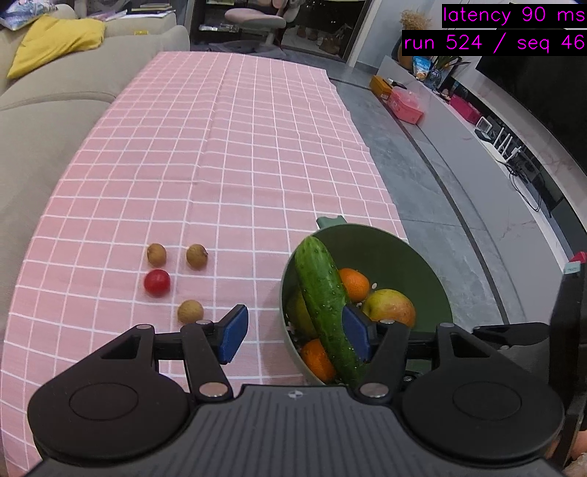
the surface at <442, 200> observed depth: 51 inches
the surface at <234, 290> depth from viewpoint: 12 inches
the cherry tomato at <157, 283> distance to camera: 10 inches
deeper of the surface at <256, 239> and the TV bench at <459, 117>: the TV bench at <459, 117>
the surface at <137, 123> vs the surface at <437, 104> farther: the surface at <437, 104>
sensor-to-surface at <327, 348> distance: 9 inches
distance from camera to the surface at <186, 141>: 17 inches
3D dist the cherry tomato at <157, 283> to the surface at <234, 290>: 3 inches
